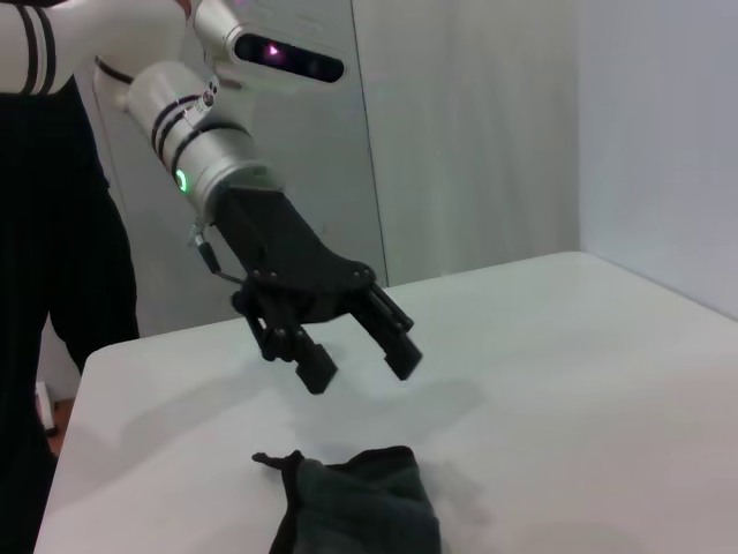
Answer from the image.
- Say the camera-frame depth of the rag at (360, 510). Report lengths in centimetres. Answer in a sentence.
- From the viewpoint of this photo, the rag at (360, 510) is 41.6cm away.
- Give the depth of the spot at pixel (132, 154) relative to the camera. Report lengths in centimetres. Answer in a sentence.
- In camera coordinates, the spot at pixel (132, 154) has a depth of 193.7cm.
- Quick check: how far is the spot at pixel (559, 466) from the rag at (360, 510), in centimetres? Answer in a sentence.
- The actual distance between the spot at pixel (559, 466) and the rag at (360, 510) is close to 14.4cm.
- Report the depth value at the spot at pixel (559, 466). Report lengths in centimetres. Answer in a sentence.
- Seen from the camera, the spot at pixel (559, 466) lies at a depth of 47.2cm.
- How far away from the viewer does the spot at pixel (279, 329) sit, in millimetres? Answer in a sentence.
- The distance from the camera to the spot at pixel (279, 329) is 399mm.
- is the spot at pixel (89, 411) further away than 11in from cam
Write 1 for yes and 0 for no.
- 1
